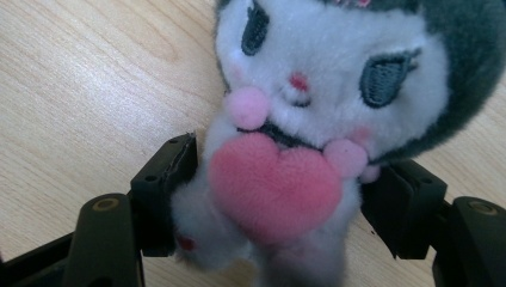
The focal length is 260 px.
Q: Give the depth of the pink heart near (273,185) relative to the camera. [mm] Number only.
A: 58
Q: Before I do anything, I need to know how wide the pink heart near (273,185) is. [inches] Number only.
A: 1.1
